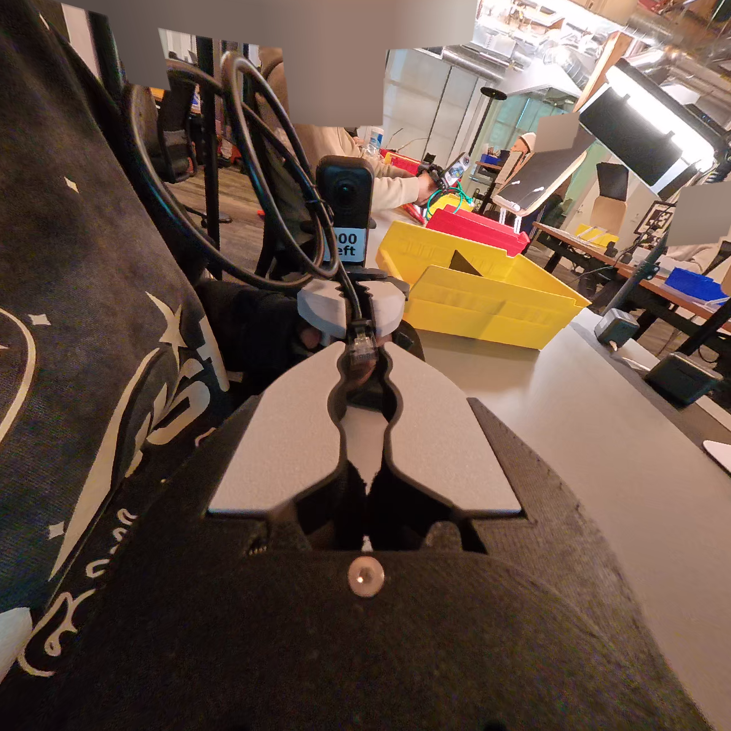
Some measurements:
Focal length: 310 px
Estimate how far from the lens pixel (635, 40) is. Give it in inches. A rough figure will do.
Its depth is about 148 inches.
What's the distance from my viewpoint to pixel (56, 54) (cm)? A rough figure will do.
Roughly 17 centimetres.
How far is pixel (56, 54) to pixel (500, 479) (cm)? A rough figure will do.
It's about 30 centimetres.
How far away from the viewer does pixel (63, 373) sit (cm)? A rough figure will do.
Its depth is about 14 centimetres.
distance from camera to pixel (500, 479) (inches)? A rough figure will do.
About 3 inches.
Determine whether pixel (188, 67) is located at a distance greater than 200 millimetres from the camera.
nope
